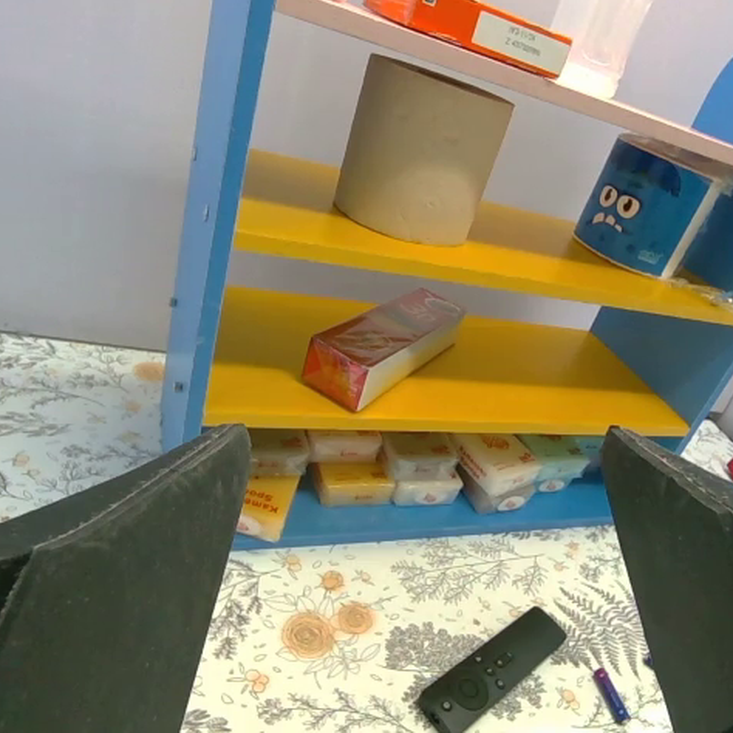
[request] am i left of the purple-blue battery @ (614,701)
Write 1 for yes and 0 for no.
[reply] 1
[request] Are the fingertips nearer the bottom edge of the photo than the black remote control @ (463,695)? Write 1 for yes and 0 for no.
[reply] 0
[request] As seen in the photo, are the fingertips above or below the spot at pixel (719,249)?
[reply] below
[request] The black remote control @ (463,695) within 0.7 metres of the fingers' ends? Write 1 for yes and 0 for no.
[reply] 1
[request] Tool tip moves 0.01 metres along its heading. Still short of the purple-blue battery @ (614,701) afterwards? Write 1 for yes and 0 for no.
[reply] 1
